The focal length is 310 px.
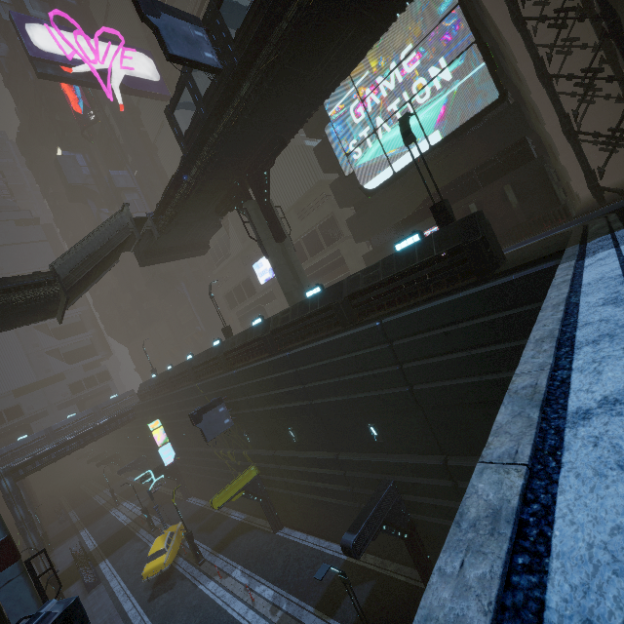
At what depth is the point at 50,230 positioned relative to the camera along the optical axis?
76.8 meters

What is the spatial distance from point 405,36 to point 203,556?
3717 centimetres

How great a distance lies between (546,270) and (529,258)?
1.10 metres

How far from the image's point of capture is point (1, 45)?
222ft

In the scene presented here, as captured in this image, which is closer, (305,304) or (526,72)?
(305,304)

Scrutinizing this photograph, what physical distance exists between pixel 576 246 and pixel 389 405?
831 cm

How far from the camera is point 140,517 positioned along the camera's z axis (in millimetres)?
36219

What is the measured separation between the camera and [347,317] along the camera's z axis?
13.7 metres

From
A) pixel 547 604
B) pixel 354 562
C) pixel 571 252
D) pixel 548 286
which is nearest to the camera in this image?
pixel 547 604

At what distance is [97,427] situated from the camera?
37.0 meters

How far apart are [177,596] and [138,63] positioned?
53.9m

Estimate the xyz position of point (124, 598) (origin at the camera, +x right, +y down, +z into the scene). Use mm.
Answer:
(-13817, 21067, 22969)

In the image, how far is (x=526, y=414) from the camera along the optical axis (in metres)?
2.18

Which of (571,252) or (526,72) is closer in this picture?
(571,252)

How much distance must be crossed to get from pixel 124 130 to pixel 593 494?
222ft

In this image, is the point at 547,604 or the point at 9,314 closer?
the point at 547,604

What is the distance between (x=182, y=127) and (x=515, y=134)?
3976 centimetres

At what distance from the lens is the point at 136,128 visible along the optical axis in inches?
2090

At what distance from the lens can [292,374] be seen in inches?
653

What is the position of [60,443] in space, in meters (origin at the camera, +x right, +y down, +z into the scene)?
(-27.74, 14.49, 34.47)

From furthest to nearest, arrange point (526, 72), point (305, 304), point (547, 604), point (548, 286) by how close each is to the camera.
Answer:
1. point (526, 72)
2. point (305, 304)
3. point (548, 286)
4. point (547, 604)

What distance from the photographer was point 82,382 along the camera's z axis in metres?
69.8

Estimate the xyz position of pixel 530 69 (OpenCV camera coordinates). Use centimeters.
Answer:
(3300, -3652, 4703)
